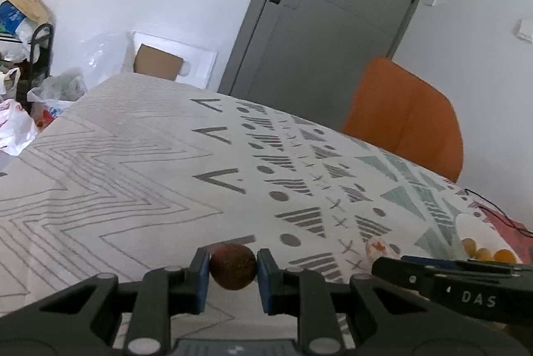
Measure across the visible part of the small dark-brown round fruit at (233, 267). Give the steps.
Real size ~ 2.1 cm
Opposite edges: (233, 244), (233, 290)
Apparent size = 290 - 244 = 46 px
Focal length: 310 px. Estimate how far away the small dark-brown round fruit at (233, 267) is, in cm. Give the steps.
Depth = focal length * real size / apparent size = 310 * 2.1 / 46 = 14.2 cm
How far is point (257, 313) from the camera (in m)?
0.172
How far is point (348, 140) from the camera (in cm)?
48.3
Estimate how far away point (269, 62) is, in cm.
155.7
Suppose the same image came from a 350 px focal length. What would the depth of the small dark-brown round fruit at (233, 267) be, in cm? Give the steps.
Depth = focal length * real size / apparent size = 350 * 2.1 / 46 = 16.0 cm
